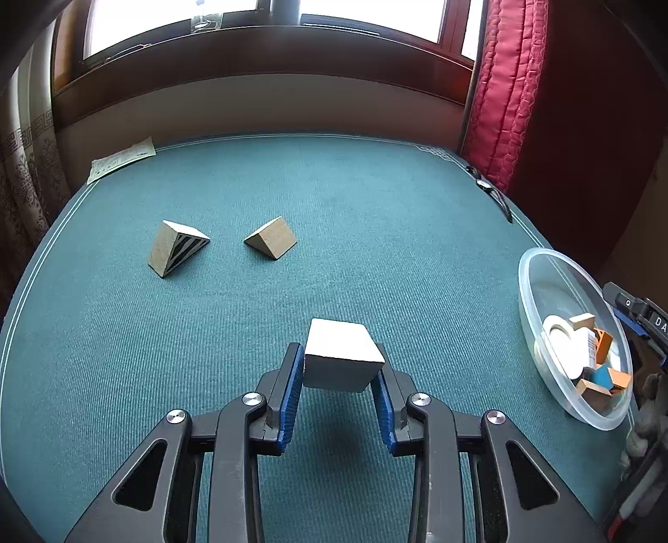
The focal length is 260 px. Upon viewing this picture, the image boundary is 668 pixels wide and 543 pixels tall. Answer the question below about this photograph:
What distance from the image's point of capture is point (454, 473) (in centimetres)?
4.6

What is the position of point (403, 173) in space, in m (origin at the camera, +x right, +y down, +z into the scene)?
(0.108, -0.170, 0.366)

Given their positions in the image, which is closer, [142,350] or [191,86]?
[142,350]

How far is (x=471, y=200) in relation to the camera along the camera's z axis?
1.142 ft

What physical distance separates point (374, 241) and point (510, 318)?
153 mm

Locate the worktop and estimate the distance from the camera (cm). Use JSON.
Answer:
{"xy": [376, 234], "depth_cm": 25.0}

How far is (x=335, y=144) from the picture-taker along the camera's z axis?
0.408m

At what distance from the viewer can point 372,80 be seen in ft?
1.399

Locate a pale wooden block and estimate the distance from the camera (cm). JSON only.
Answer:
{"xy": [342, 355], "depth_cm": 9.5}

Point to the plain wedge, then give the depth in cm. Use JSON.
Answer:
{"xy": [272, 243], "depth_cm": 20.7}

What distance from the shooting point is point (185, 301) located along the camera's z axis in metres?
0.170

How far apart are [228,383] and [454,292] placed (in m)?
0.193

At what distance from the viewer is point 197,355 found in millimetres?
146

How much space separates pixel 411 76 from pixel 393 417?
0.640 meters

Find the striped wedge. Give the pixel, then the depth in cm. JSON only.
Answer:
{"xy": [178, 249], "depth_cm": 18.2}

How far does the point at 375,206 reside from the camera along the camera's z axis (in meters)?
0.284

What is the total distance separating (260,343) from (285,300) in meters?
0.039

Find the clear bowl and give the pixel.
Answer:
(527, 293)

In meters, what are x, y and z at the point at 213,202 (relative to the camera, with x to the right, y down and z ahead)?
(-0.134, -0.089, 0.254)

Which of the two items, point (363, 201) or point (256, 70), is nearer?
point (363, 201)

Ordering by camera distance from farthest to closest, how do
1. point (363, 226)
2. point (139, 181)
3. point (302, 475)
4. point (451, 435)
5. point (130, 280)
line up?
point (139, 181) → point (363, 226) → point (130, 280) → point (302, 475) → point (451, 435)

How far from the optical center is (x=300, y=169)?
325mm
